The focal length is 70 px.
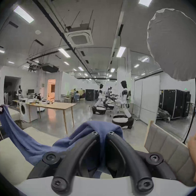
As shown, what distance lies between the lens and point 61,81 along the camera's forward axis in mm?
6412

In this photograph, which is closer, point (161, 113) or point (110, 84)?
point (161, 113)

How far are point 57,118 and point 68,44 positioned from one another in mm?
3685

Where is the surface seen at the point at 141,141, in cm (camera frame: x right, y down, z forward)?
(105.3, 109.2, 136.9)

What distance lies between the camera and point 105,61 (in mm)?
7834

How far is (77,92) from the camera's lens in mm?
6402

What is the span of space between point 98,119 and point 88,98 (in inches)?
218.56

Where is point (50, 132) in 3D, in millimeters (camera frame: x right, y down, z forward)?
(-1405, 990, 1672)

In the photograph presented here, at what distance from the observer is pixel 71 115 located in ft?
11.028

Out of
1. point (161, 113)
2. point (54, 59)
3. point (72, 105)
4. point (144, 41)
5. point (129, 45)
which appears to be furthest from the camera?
point (54, 59)

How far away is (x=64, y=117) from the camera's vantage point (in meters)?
1.678

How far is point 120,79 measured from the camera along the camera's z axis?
549.1 centimetres

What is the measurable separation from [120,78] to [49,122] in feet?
17.888

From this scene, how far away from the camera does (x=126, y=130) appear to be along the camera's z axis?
198.5cm

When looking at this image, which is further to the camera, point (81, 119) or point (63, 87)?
point (63, 87)

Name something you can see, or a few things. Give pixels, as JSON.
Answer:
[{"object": "shirt", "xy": [103, 128]}]

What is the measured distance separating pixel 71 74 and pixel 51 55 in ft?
11.305

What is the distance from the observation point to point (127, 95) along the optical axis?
6.709 feet
